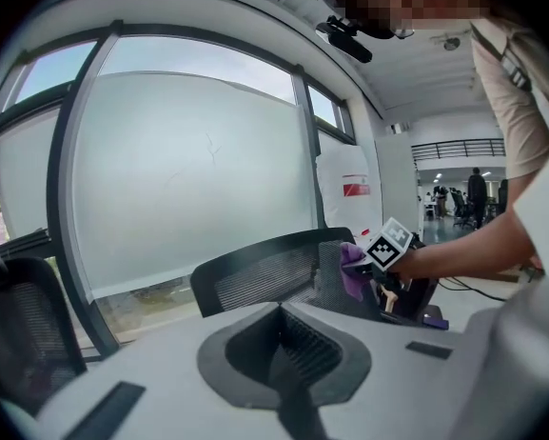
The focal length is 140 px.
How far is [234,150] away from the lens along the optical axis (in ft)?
2.859

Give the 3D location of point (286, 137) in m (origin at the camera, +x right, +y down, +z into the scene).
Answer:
(0.101, -0.689, 1.111)

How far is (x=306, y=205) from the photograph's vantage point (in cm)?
127.3

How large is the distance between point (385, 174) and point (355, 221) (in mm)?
1389

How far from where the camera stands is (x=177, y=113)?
64.4cm

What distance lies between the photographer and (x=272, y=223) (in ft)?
3.494

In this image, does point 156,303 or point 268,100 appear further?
point 268,100

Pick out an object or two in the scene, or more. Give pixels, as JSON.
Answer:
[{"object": "cloth", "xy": [353, 284]}, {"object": "frosted window", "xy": [189, 176]}]

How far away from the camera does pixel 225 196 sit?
0.852m

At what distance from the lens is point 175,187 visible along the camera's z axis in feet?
2.249

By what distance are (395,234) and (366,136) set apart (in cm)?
200.4

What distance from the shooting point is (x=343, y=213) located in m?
0.705

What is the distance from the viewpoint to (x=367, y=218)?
2.314 ft

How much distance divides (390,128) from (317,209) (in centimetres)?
265.6

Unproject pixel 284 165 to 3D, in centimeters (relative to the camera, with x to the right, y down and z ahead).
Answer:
(7.5, -43.7, 110.5)

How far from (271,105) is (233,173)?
2.294ft

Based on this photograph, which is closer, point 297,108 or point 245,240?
point 245,240

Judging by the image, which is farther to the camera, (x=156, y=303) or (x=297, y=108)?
(x=297, y=108)
